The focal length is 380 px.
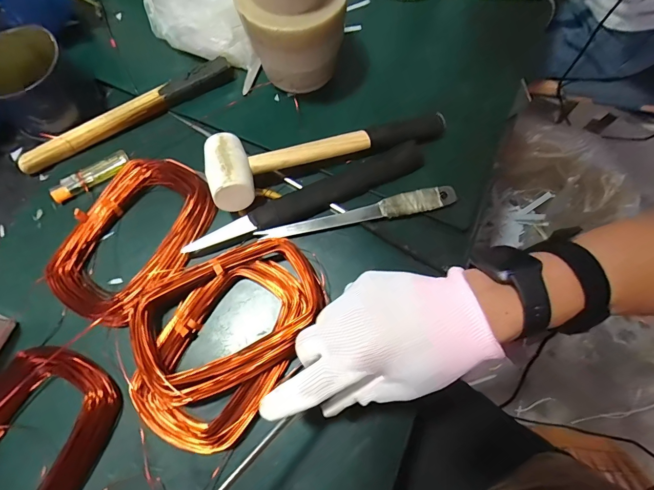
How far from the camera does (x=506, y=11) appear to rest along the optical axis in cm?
48.9

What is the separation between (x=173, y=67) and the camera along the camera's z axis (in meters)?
0.471

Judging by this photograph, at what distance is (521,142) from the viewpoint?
0.829 metres

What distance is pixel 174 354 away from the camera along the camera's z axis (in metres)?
0.355

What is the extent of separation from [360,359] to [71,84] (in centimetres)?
47.8

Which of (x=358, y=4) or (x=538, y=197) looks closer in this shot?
(x=358, y=4)

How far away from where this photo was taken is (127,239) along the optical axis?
411mm

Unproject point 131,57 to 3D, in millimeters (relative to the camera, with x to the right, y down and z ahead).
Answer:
(-247, -236, 479)

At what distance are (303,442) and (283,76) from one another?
1.232 ft

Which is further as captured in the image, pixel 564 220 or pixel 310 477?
pixel 564 220

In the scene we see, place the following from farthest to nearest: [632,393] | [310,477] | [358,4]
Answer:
[632,393] > [358,4] > [310,477]

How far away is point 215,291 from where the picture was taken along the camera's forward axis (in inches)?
14.55

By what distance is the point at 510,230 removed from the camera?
92.4cm

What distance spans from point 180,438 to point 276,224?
213mm

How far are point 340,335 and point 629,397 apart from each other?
1292 mm

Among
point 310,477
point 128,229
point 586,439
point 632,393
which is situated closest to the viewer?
point 310,477

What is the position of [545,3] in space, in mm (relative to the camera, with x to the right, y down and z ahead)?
(292, -322, 506)

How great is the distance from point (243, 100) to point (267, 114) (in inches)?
1.27

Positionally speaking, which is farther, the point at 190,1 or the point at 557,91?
the point at 557,91

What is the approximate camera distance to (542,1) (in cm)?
50.4

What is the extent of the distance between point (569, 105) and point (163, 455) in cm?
106.2

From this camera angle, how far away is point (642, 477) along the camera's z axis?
1.830 ft

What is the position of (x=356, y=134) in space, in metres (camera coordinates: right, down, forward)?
(0.032, -0.118, 0.408)
